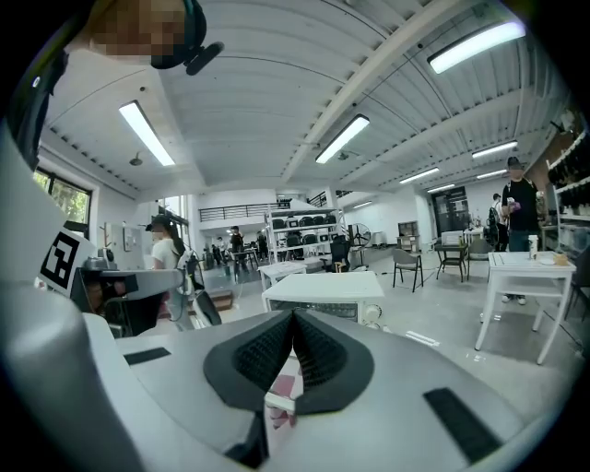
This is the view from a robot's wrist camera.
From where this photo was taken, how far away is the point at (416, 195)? 413 cm
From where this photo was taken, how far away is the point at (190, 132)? 137 cm
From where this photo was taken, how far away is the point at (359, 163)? 314 cm
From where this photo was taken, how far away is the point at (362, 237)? 403 cm
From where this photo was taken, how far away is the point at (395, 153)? 244 cm
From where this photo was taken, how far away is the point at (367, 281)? 46 cm
